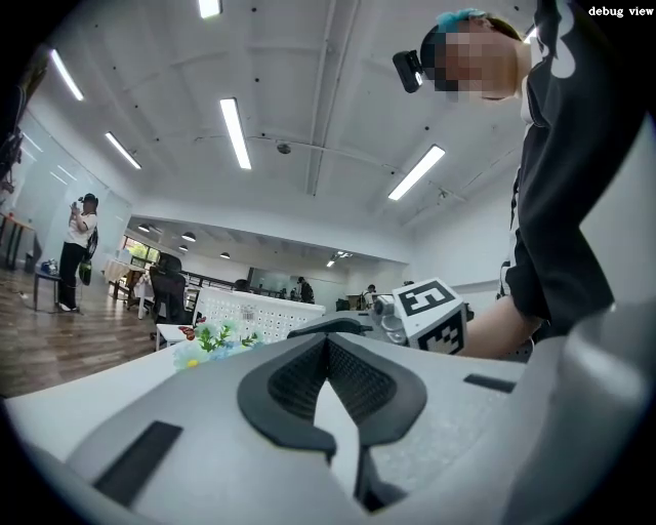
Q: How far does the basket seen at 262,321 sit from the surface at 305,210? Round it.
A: 11 ft.
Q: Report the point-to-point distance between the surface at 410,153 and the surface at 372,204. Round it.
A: 5 ft.
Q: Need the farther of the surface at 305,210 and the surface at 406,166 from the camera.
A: The surface at 305,210.
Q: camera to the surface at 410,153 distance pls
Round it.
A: 7 ft.
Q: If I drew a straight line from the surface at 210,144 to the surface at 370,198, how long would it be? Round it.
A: 12 ft.
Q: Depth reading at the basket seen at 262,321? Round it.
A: 1 ft.
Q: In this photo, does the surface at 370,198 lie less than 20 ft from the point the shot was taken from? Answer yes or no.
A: Yes.
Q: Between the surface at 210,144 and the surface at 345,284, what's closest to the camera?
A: The surface at 210,144.
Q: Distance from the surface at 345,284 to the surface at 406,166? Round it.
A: 14 ft.
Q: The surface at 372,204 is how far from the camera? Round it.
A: 12 ft.
